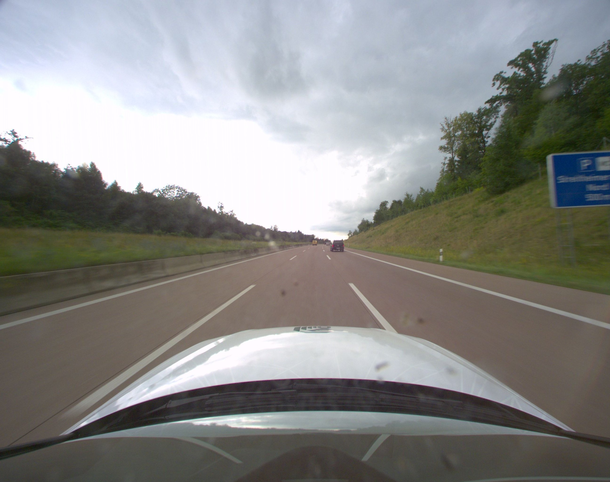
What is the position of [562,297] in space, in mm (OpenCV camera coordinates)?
(6524, 1474, 5892)

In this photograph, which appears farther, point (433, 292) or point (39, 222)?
point (39, 222)

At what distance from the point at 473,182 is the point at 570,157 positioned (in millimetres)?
48321

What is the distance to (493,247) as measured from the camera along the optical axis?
54.0 ft

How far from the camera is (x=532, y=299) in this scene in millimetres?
5799

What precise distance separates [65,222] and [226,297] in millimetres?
58493

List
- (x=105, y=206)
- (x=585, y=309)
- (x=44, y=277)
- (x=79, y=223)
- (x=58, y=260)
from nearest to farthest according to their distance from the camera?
(x=585, y=309), (x=44, y=277), (x=58, y=260), (x=79, y=223), (x=105, y=206)

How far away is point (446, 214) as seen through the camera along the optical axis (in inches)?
1472

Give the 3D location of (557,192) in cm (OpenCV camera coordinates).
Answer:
(1120, -212, 1032)

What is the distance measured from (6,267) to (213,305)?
505 cm

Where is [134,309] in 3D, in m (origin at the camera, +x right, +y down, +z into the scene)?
(-4.02, 1.59, 5.23)

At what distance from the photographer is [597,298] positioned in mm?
5812

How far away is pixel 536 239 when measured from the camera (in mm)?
14858

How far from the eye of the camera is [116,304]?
18.9 ft

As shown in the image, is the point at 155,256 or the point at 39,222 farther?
the point at 39,222

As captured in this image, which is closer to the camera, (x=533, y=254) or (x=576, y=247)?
(x=576, y=247)

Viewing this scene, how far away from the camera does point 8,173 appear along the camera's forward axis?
38178 millimetres

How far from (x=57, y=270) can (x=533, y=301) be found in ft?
40.9

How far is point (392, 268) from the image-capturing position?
12.4 metres

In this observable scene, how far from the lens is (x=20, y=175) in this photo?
3937 cm

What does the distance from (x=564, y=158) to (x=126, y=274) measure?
1916 centimetres

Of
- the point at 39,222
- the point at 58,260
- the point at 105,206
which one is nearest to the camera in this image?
the point at 58,260

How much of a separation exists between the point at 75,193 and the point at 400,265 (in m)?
64.7
